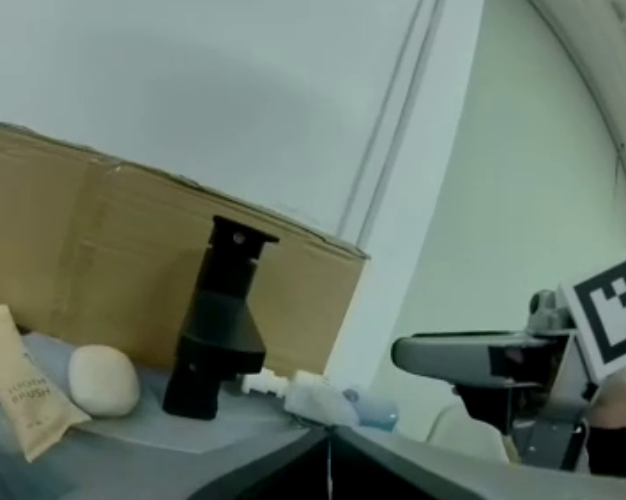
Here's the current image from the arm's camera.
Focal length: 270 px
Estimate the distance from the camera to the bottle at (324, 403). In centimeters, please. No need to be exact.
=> Looks like 23 centimeters.
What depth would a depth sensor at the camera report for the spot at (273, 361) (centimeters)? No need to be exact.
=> Maybe 29 centimeters.
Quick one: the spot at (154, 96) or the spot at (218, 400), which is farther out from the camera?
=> The spot at (154, 96), I'd say.
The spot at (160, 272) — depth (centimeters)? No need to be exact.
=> Roughly 25 centimeters.
